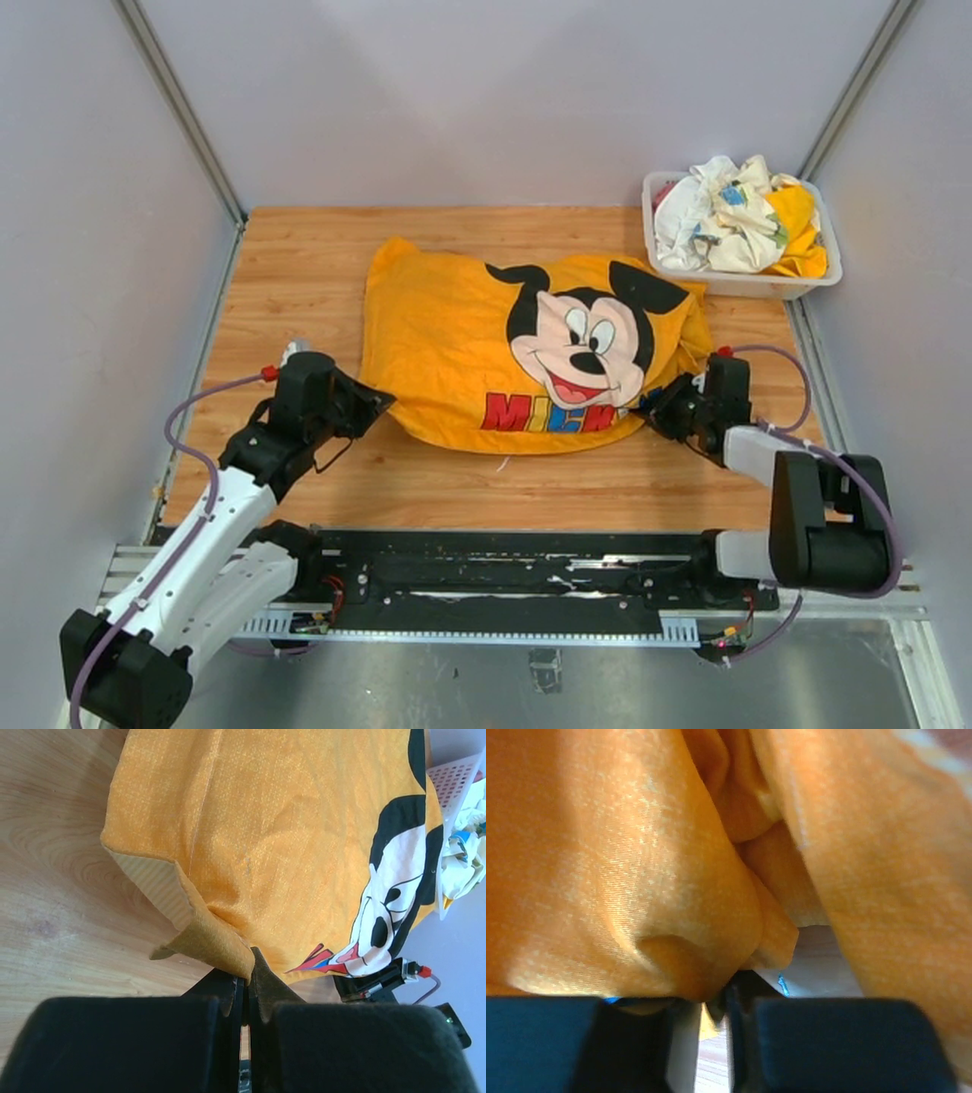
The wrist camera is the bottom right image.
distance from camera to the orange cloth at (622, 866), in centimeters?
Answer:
Looks like 7.7 centimeters.
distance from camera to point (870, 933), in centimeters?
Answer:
Looks like 8.2 centimeters.
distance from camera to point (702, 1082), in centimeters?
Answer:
Looks like 21.9 centimeters.
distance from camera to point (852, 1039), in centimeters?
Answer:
Looks like 3.2 centimeters.
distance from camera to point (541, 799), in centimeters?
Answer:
Looks like 8.0 centimeters.
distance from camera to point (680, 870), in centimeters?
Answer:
Looks like 7.7 centimeters.
